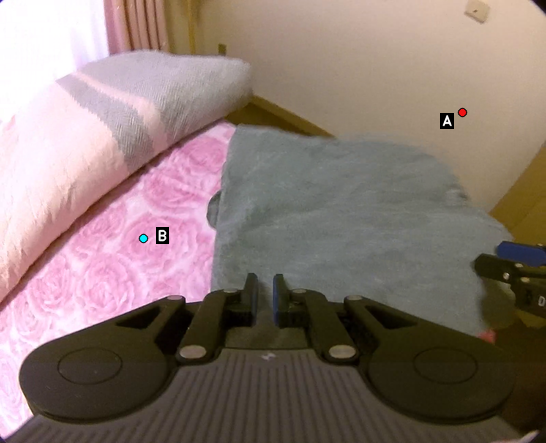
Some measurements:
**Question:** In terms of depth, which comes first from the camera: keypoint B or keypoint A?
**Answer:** Keypoint B.

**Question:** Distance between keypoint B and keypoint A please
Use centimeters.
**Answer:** 125.7 centimeters.

